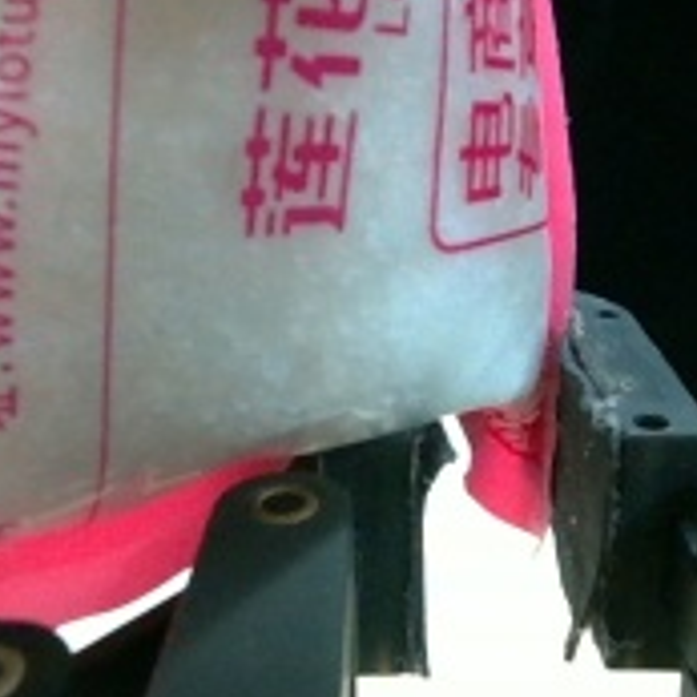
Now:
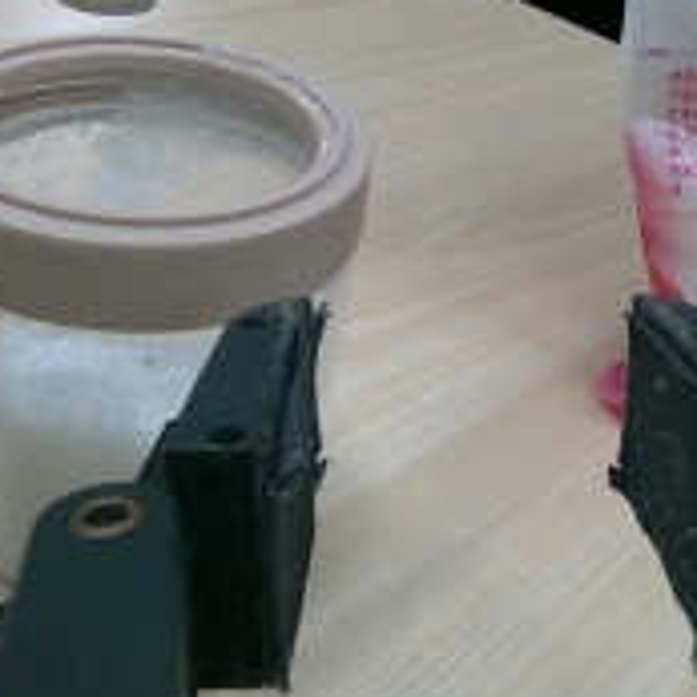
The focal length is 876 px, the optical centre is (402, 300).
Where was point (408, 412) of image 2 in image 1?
out of view
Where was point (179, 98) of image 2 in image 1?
out of view
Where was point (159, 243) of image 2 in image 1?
out of view
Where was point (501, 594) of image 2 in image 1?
out of view
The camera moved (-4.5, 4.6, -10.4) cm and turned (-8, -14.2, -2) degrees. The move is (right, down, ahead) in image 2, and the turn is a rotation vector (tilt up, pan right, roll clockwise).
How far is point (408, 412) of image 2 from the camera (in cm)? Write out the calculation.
Same point in image 1: out of view, so can't triangulate
Depth by eye: about 23.6 cm
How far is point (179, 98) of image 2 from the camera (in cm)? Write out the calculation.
Same point in image 1: out of view, so can't triangulate
Depth by eye: about 18.0 cm
